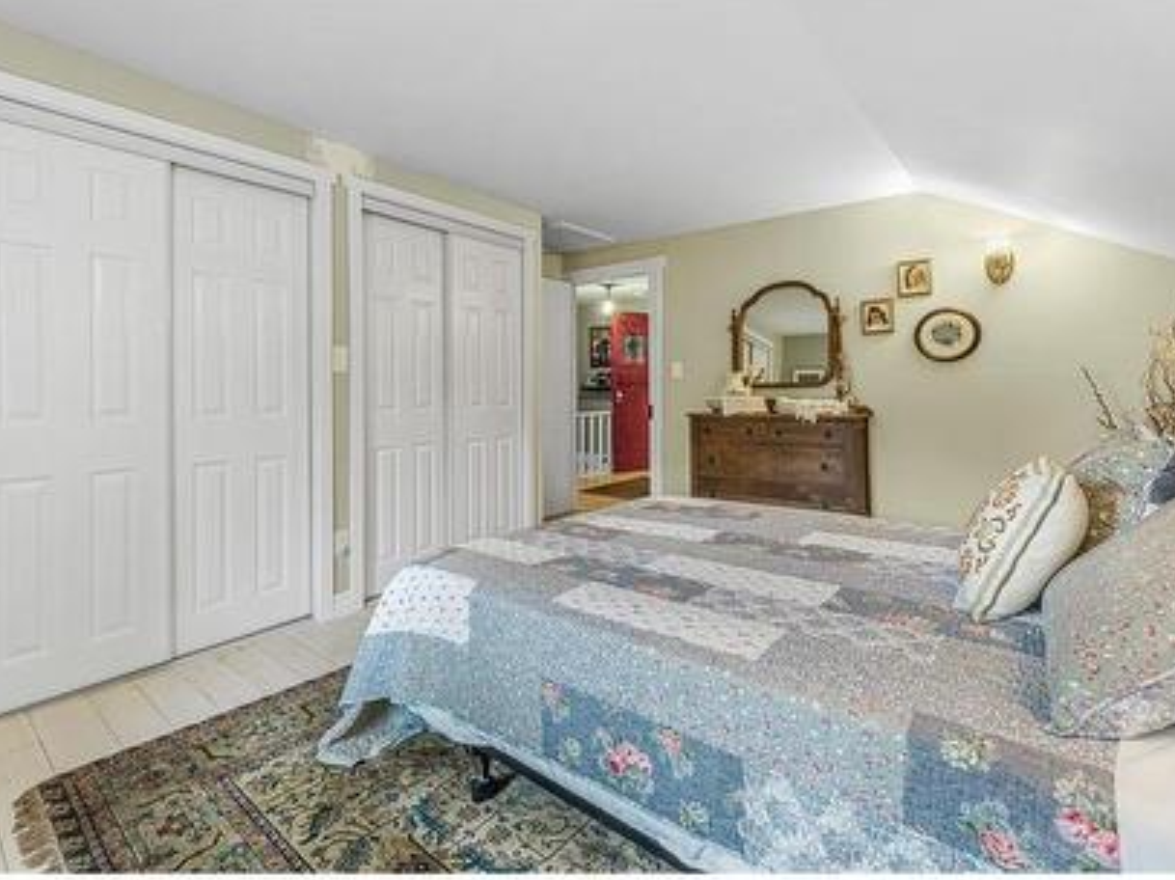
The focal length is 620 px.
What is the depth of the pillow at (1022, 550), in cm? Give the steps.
Endpoints: (1074, 474), (959, 610)
True span: about 36.1 cm
Span in the image = sqrt((1074 - 959)^2 + (610 - 474)^2) = 178 px
Depth = focal length * true span / span in the image = 620 * 36.1 / 178 = 125.7 cm
